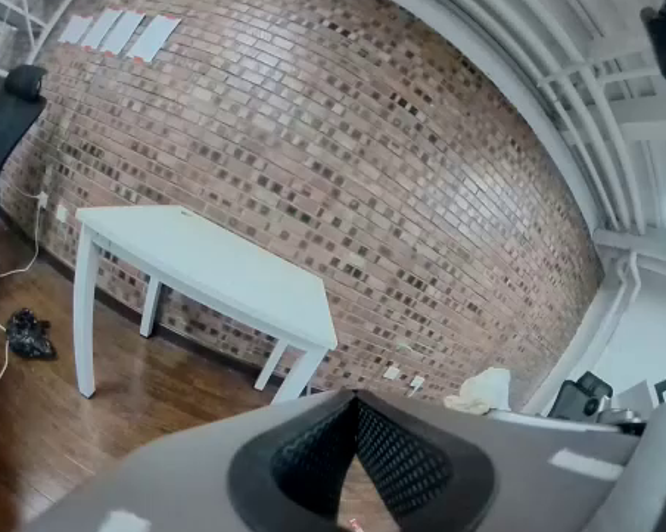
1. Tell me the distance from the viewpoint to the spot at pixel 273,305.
58.8 cm
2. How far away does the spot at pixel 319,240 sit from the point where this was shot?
110.8 cm
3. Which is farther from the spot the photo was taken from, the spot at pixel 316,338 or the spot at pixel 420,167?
the spot at pixel 420,167
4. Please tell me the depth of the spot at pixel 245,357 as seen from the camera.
120.4 cm
